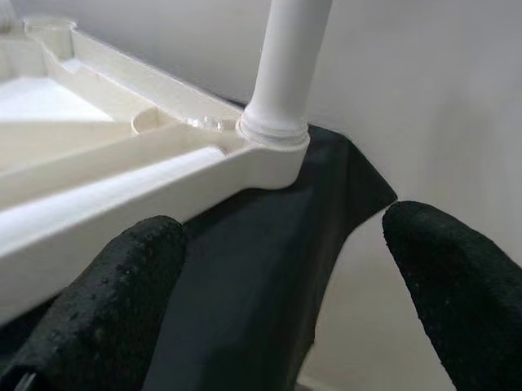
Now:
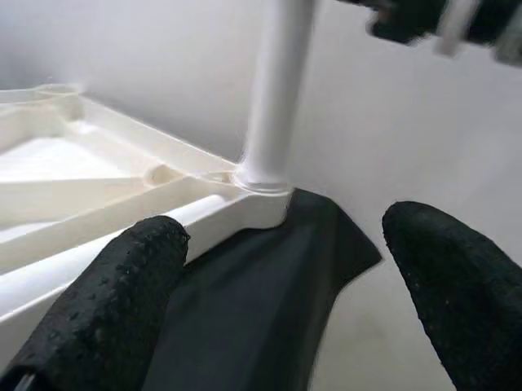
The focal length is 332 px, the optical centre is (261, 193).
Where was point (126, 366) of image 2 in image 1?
on the gripper
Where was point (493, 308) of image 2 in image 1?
on the gripper
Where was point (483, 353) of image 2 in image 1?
on the gripper
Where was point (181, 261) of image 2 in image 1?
on the gripper
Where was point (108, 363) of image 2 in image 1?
on the gripper
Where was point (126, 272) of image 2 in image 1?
on the gripper
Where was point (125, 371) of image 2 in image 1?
on the gripper
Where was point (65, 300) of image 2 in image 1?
on the gripper
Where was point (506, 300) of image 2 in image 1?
on the gripper
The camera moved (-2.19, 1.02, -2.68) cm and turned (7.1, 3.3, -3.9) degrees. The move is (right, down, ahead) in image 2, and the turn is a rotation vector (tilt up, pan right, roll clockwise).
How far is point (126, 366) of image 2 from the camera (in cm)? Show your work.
In image 1: it moves with the camera, so can't triangulate
Depth by eye: about 6.3 cm
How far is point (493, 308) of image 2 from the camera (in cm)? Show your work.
In image 1: it moves with the camera, so can't triangulate
Depth by eye: about 6.1 cm
